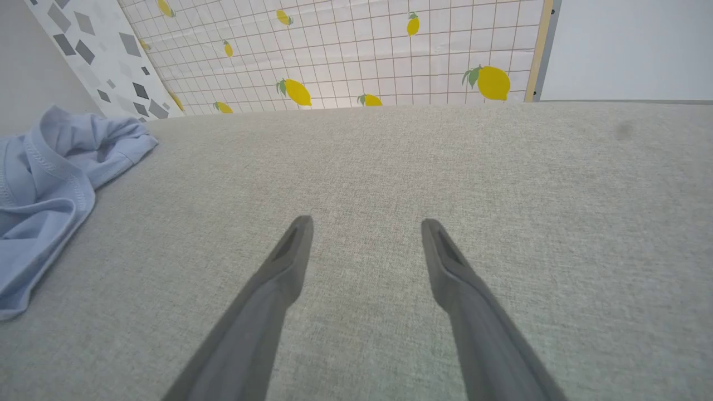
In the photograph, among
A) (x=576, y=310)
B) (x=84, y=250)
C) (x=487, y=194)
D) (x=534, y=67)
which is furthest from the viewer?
(x=534, y=67)

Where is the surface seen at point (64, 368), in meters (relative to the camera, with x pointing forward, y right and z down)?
(0.129, -0.147, 0.085)

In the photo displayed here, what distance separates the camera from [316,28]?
0.693 meters

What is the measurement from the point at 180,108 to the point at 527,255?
1240 mm

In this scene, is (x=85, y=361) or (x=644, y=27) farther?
(x=644, y=27)

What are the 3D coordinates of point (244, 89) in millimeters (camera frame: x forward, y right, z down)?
(889, -362, -361)

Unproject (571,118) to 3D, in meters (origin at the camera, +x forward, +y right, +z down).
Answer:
(0.230, 0.185, -0.070)

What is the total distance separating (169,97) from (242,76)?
378 mm

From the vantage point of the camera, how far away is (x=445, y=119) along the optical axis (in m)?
0.260

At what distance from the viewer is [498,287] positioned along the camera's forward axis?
125 millimetres

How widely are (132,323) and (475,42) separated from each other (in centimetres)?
73.3

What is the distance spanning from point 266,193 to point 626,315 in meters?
0.214

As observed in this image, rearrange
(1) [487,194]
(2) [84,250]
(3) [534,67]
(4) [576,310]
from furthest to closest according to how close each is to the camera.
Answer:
(3) [534,67], (2) [84,250], (1) [487,194], (4) [576,310]

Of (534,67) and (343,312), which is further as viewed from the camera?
(534,67)

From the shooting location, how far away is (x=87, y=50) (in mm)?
980

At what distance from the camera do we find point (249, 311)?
6.8 centimetres

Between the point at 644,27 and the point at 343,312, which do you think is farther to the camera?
the point at 644,27

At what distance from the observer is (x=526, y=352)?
0.192ft

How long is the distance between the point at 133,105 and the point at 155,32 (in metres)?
0.413

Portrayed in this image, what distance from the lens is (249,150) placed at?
0.898 feet

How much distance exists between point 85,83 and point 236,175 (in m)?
1.423

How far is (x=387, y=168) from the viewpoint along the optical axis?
0.691ft

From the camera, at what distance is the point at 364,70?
72.7cm
